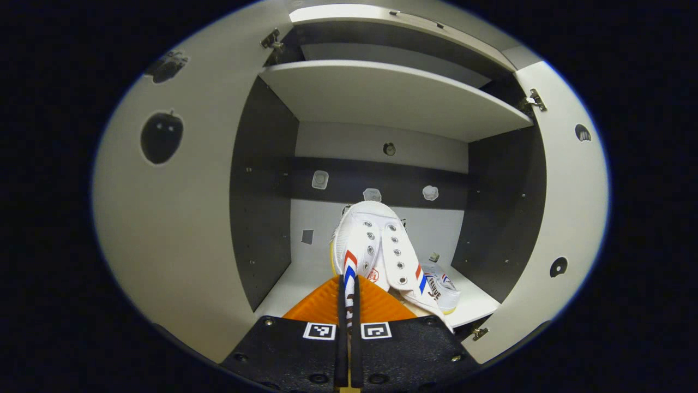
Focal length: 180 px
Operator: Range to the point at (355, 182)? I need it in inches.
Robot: 16.0 inches.
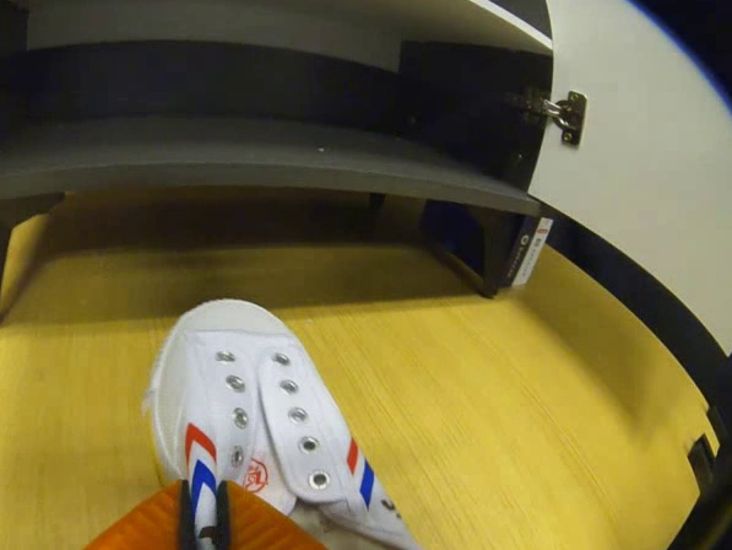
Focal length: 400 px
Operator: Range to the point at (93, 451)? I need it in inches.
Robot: 5.4 inches.
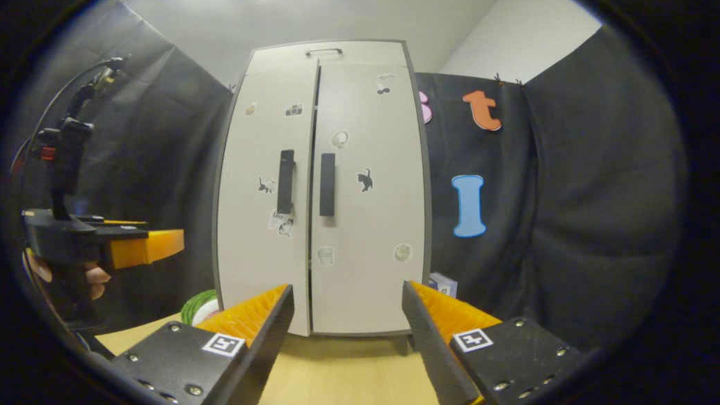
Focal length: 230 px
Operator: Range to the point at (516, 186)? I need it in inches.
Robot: 35.6 inches.
